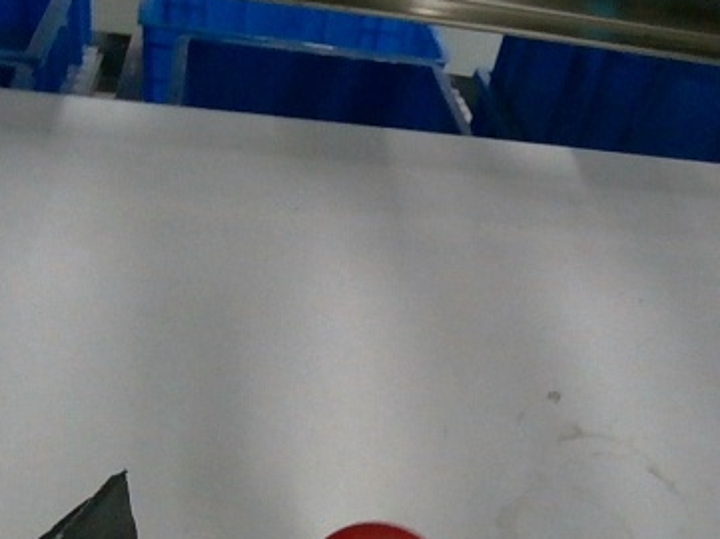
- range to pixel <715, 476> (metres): 0.311
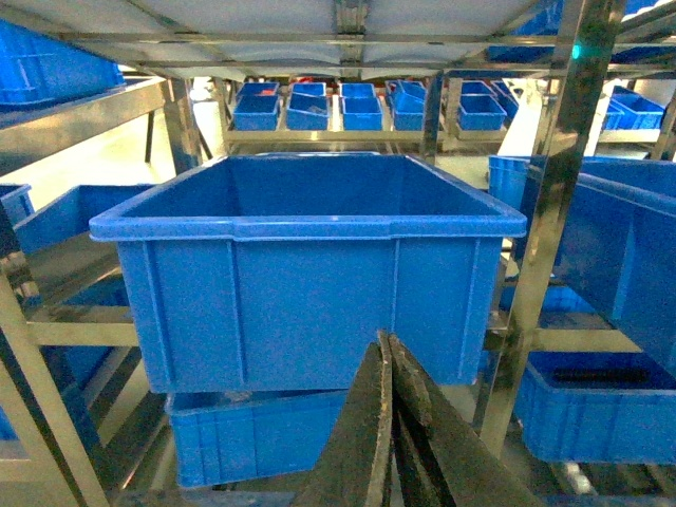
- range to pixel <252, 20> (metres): 0.523
